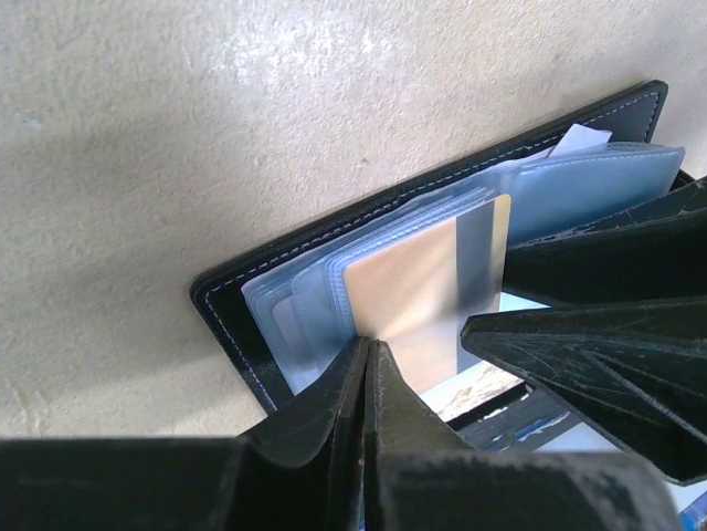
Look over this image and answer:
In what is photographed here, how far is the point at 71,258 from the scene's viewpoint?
101 millimetres

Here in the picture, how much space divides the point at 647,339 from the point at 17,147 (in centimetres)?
13.9

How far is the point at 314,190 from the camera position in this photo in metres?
0.118

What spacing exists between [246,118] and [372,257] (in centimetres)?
4.9

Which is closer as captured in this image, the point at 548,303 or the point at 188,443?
the point at 188,443

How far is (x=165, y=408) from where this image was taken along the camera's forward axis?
14.6 centimetres

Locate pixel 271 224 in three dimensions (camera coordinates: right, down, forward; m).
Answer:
(-0.020, -0.010, 0.118)

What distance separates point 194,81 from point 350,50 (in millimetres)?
32

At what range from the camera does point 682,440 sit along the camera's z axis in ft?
0.442

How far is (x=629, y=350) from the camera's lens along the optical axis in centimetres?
12.2

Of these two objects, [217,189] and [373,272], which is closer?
[217,189]

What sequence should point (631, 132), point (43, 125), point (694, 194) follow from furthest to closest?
point (631, 132), point (694, 194), point (43, 125)

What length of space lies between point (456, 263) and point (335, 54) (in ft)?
0.241

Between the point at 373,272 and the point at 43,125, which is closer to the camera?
the point at 43,125

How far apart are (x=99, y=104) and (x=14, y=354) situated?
0.202 feet

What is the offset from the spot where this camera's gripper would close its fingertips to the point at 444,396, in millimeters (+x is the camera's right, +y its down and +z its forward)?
(43, 42, 93)

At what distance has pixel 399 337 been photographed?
0.156 meters

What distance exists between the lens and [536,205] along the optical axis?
146 millimetres

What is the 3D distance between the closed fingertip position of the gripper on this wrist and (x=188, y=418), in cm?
6.1

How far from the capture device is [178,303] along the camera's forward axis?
0.122m

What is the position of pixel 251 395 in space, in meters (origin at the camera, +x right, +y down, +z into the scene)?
(-0.034, 0.044, 0.162)

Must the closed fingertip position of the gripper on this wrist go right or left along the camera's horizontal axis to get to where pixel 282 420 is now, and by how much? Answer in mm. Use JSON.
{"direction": "left", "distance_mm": 17}

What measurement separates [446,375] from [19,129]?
154 millimetres

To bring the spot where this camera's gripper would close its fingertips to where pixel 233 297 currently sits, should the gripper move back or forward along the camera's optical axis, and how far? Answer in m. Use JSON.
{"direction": "back", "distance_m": 0.026}

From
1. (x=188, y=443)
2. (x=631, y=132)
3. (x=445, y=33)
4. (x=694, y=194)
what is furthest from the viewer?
(x=631, y=132)

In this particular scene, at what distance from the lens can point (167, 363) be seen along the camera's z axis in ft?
0.437

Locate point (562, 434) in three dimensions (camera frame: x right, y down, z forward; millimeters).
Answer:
(172, 138, 373)
